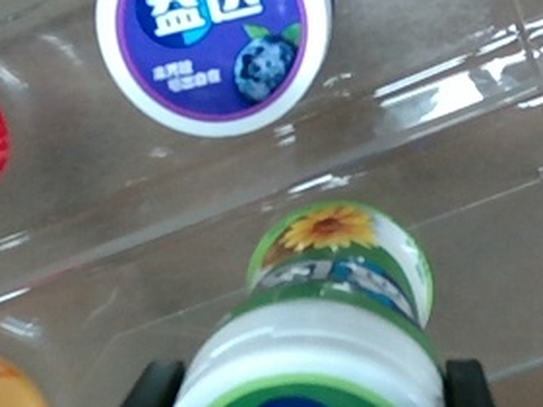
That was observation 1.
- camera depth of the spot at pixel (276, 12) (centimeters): 17.3
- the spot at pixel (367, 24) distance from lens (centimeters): 33.3
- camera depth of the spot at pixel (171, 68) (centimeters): 18.0
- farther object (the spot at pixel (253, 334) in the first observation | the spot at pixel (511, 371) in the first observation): spot at pixel (511, 371) in the first observation
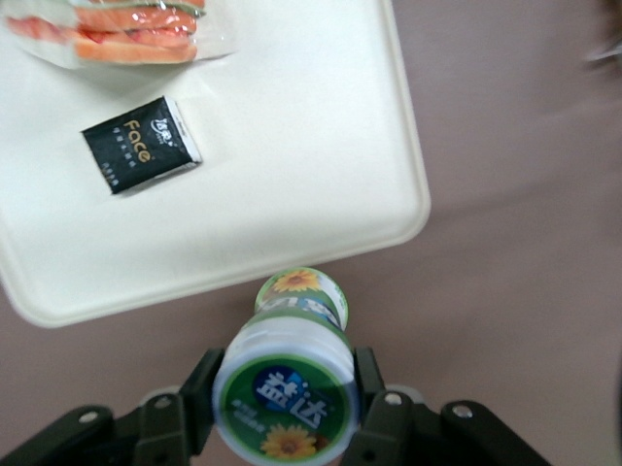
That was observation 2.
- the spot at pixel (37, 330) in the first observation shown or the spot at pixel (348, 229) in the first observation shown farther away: spot at pixel (37, 330) in the first observation shown
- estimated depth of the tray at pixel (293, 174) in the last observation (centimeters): 31.9
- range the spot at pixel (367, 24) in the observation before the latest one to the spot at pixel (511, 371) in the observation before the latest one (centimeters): 16.2
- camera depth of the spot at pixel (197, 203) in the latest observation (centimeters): 32.5
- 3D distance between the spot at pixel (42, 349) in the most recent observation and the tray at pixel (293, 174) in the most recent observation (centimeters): 29.6
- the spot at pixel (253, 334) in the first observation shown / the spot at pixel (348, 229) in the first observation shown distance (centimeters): 6.0
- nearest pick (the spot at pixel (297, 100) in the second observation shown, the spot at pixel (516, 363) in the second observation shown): spot at pixel (297, 100) in the second observation shown
